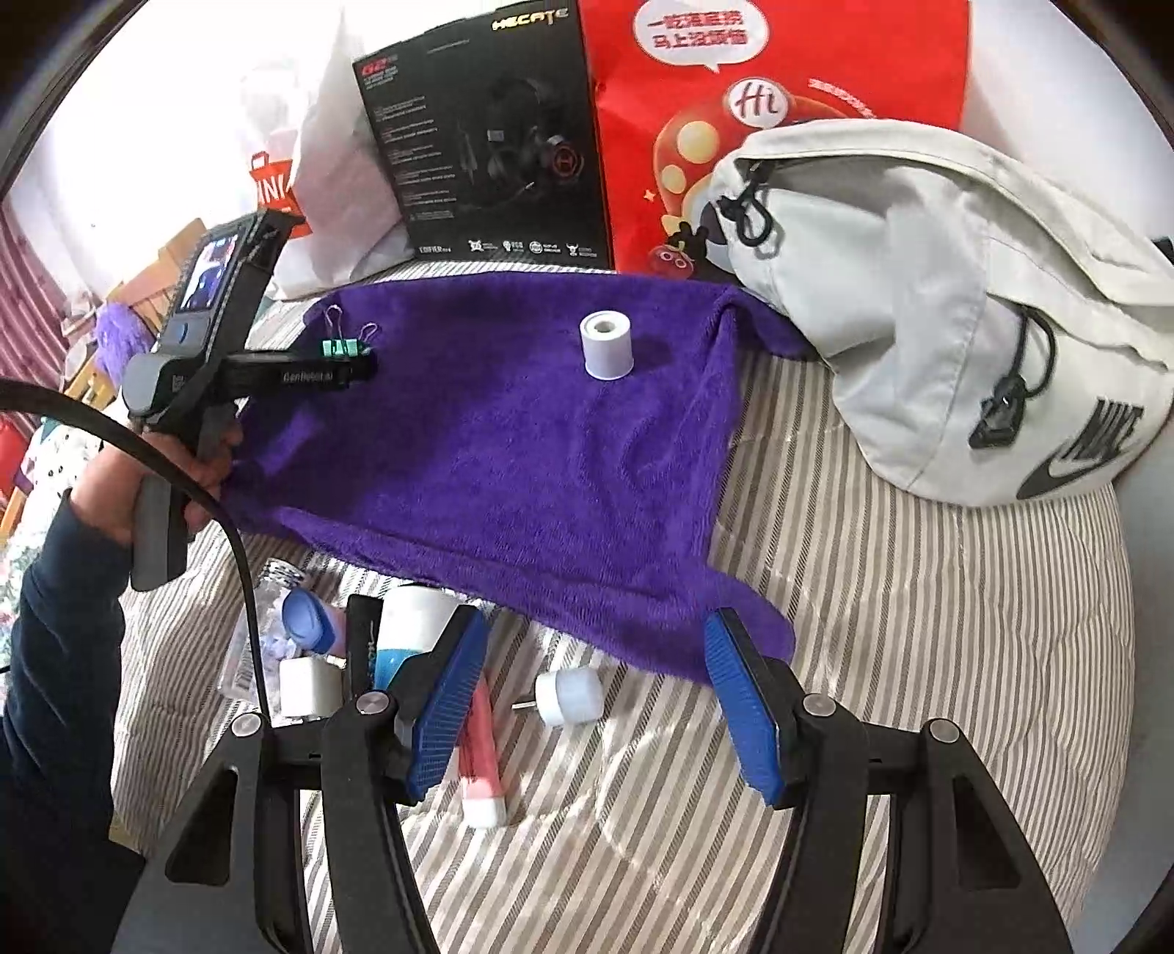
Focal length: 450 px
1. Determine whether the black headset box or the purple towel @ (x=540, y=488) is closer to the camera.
the purple towel
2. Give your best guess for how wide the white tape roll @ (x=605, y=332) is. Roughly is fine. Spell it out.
three centimetres
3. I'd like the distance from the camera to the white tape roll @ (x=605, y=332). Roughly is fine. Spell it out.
twenty-five centimetres
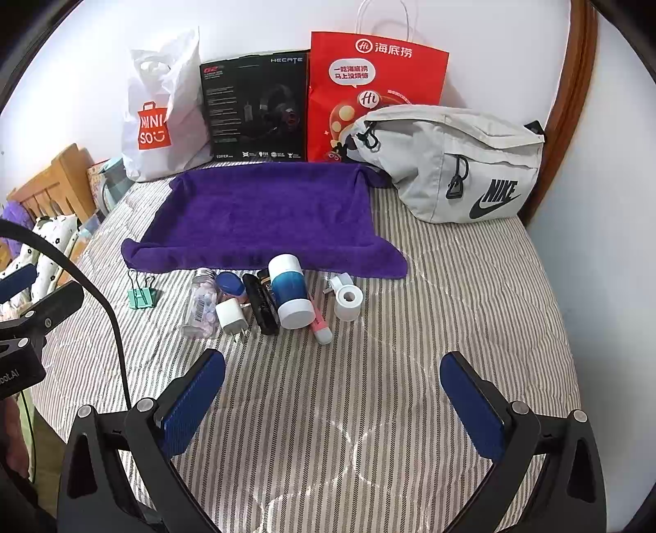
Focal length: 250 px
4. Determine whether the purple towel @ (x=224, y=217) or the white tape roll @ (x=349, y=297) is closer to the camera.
the white tape roll
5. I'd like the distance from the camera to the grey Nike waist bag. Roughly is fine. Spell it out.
thirty centimetres
